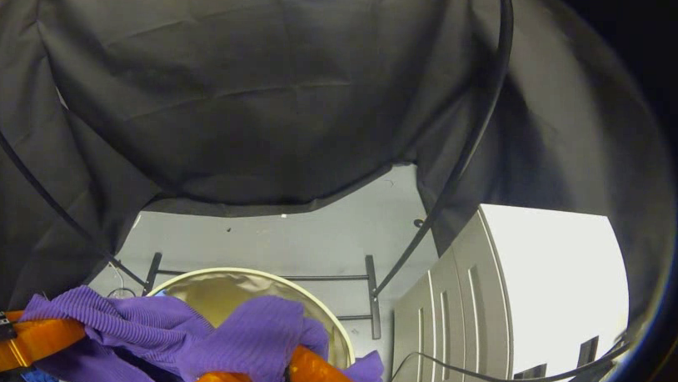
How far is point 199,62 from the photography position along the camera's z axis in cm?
69.8

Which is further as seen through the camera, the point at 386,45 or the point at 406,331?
the point at 386,45

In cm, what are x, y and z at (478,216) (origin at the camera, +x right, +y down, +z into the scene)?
(24.2, 4.0, 41.3)

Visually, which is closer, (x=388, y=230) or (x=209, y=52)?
(x=209, y=52)

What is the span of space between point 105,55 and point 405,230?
1.368 meters

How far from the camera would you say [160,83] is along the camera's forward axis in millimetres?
697

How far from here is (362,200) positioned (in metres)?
1.159

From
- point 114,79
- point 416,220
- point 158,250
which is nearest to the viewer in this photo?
point 114,79

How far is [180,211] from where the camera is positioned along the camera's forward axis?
99.6 centimetres

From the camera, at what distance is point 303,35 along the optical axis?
0.734m

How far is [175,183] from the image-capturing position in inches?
38.57

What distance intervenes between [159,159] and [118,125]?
24.2cm

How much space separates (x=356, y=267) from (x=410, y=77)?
0.830 meters

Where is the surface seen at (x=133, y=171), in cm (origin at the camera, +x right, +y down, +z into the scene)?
(-83.8, -12.1, 87.2)

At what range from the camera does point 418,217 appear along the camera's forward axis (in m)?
1.131

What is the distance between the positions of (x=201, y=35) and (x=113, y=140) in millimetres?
583

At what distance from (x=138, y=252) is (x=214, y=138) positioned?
617 mm

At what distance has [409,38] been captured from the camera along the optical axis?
2.679ft

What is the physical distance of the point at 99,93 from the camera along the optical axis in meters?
0.618

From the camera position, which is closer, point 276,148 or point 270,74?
point 270,74

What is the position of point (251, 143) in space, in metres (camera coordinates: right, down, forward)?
(-0.324, -0.209, 0.963)

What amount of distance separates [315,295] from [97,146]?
1085 mm

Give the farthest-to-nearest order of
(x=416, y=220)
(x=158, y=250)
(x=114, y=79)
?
(x=416, y=220), (x=158, y=250), (x=114, y=79)
